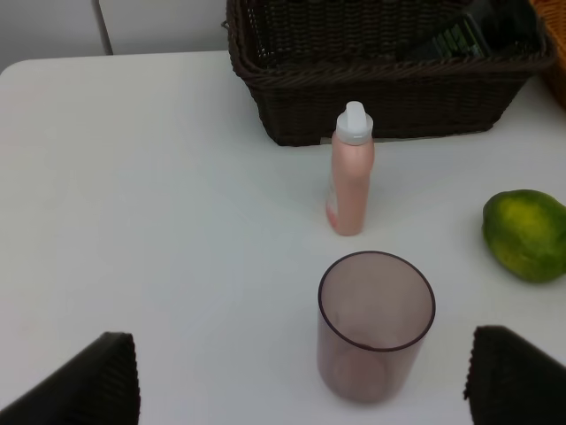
1. A vertical line sweeps across the photo from right to left. Which does it reach last, the cup or the fruit at pixel (523,229)?
the cup
2. In pixel coordinates where y counts downward from the top row, which of the cup or the pink bottle at pixel (352,142) has the larger y value?
the cup
3. Coming at the cup from the side opposite the gripper: is that from the left or right in the image?
right
4. To put the fruit at pixel (523,229) at the image centre by turning the camera, should the camera turn left or right?
right
